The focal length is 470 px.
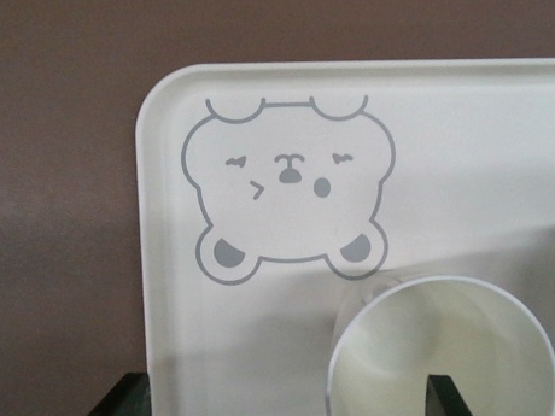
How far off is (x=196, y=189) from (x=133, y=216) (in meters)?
0.034

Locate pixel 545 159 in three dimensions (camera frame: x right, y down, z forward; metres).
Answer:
(0.134, -0.024, 0.222)

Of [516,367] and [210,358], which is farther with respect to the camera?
[210,358]

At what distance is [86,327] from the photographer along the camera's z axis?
23.7 cm

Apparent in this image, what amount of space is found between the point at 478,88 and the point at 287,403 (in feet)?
0.597

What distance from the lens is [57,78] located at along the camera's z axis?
237 mm

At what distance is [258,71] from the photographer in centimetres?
22.6

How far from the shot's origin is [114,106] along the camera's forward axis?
23.6 cm

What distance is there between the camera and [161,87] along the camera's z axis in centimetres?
22.0

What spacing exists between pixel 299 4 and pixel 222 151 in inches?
3.20

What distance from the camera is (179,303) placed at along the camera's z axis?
232 millimetres

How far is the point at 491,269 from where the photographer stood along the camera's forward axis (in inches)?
8.82

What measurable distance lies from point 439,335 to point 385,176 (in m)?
0.083

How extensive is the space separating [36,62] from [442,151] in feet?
0.663

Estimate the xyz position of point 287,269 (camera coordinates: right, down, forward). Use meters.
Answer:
(0.005, 0.030, 0.229)

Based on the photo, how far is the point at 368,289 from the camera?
208 mm

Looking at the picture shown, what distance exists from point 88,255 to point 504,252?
0.206 m

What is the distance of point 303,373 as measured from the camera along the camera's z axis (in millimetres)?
229

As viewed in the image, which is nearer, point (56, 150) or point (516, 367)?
point (516, 367)

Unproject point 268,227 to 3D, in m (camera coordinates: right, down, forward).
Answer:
(-0.004, 0.010, 0.230)
